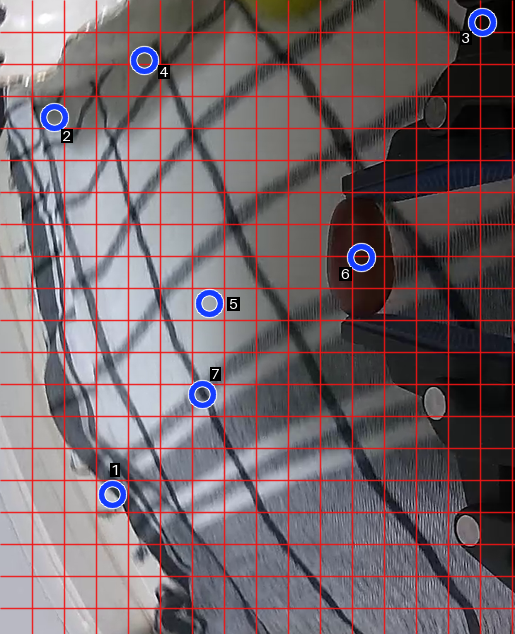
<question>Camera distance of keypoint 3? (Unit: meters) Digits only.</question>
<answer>0.058</answer>
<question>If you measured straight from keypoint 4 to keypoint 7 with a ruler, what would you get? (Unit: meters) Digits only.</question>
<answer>0.197</answer>
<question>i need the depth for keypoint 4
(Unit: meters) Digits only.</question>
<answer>0.224</answer>
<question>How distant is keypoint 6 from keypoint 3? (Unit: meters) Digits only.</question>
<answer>0.067</answer>
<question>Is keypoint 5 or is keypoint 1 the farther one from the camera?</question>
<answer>keypoint 1</answer>
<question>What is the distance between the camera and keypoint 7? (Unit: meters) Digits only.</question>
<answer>0.215</answer>
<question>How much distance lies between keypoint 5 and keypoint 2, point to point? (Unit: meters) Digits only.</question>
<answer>0.210</answer>
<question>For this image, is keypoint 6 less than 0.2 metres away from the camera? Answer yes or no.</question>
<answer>Yes.</answer>
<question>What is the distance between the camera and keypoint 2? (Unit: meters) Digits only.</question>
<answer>0.282</answer>
